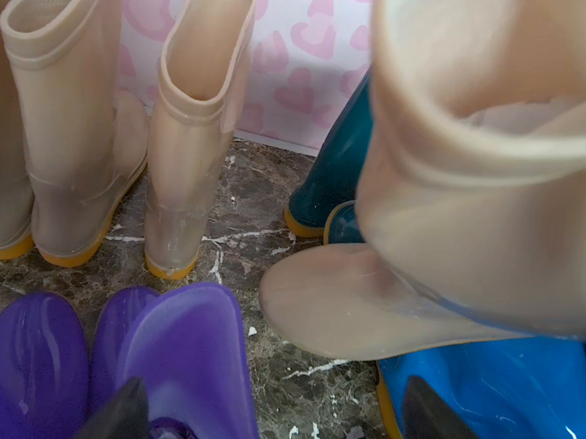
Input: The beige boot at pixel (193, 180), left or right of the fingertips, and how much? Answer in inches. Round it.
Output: Best guess: 2 inches to the left.
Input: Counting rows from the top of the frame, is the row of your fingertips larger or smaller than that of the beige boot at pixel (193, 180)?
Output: The row number is larger for the fingertips.
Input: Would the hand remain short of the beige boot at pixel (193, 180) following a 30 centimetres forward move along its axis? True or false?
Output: False.
